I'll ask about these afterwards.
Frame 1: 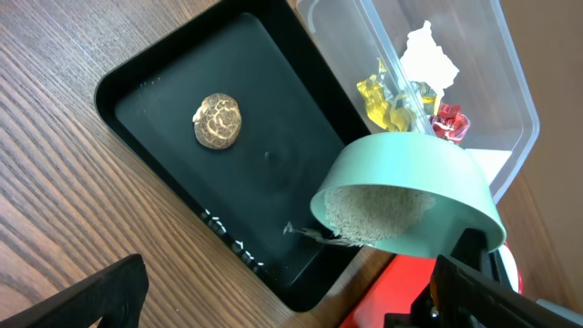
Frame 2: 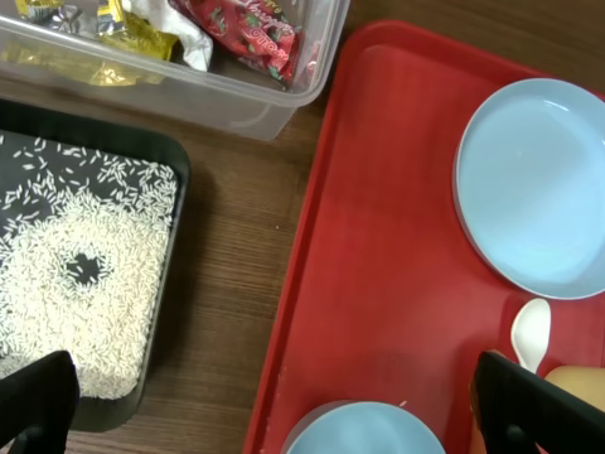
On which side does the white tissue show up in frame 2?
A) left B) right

A) left

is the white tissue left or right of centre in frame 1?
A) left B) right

B) right

